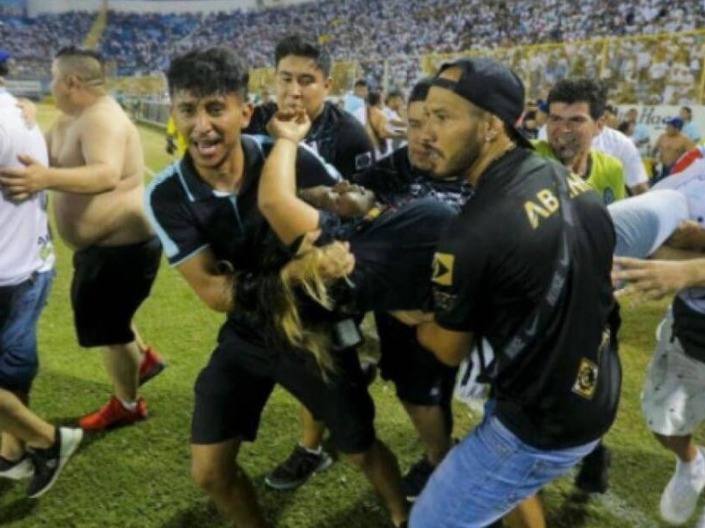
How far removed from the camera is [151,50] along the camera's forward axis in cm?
6422

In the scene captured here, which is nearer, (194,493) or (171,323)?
(194,493)

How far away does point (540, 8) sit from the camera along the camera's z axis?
27512 mm

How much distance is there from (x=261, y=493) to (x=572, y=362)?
84.6 inches

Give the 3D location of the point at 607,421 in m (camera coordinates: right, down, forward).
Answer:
(0.80, 0.50, 2.02)

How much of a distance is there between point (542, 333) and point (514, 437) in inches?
14.6

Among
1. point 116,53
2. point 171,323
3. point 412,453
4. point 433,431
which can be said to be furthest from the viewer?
point 116,53

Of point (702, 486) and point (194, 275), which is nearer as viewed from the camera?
point (194, 275)

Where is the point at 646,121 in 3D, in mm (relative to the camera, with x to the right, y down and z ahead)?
(5688, -2786, 12559)

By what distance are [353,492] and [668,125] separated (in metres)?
9.89

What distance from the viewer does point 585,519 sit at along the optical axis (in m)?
3.29

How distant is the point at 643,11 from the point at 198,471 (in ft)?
76.7

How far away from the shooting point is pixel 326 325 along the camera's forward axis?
2.36 m

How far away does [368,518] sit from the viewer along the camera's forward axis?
3223 millimetres

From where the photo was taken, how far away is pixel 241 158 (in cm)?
253

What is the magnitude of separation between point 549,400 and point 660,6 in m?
22.9

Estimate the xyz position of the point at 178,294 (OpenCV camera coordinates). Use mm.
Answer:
(-1917, 340, 6693)

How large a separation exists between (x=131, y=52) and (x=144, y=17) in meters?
5.07

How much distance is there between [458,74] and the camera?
6.01ft

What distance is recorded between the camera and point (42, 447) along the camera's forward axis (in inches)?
127

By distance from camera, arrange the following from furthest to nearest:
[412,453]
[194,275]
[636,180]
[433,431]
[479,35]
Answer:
[479,35] → [636,180] → [412,453] → [433,431] → [194,275]

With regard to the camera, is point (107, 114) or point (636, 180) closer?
point (107, 114)

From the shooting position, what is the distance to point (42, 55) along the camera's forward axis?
5990cm
